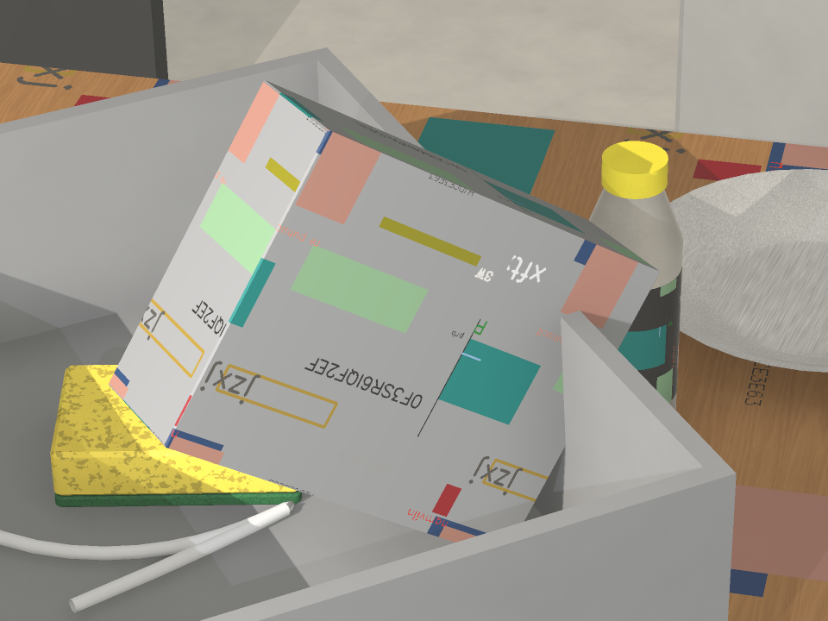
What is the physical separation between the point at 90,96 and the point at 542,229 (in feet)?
1.673

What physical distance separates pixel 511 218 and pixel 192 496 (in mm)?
220

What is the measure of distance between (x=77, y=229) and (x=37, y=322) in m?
0.053

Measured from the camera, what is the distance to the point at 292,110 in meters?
1.142

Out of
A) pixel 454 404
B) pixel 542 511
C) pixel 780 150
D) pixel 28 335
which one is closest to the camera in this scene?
pixel 454 404

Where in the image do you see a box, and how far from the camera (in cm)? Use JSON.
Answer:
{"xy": [373, 323], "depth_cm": 116.5}

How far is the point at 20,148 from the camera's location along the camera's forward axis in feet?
4.458

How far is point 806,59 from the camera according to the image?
8.698 feet

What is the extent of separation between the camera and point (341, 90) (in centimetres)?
138.7

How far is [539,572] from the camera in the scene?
1094mm

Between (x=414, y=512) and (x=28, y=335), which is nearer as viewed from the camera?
(x=414, y=512)

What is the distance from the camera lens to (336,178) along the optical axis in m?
1.128

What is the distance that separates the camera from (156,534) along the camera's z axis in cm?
127.8

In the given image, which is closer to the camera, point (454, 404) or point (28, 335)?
point (454, 404)

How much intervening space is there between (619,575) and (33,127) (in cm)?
40.6

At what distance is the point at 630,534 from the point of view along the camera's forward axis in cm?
110.6

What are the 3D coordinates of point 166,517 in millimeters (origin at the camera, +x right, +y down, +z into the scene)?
(-113, 95, 1288)

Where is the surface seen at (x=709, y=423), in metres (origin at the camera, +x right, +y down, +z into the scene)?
(0.141, 0.054, 1.349)
